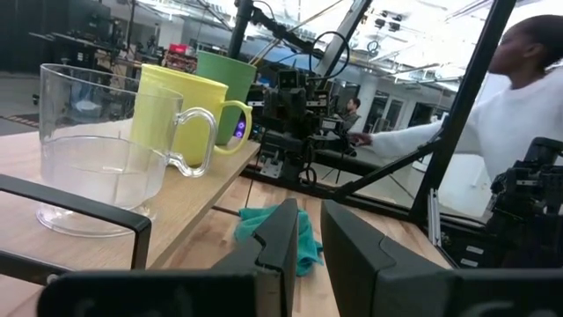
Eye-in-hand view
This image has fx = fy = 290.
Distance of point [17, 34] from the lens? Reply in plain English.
In camera coordinates, point [17, 34] has a depth of 157.3 inches.
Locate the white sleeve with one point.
[457, 134]
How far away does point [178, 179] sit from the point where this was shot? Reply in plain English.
Seen from the camera, point [178, 179] lies at a depth of 10.9 inches.
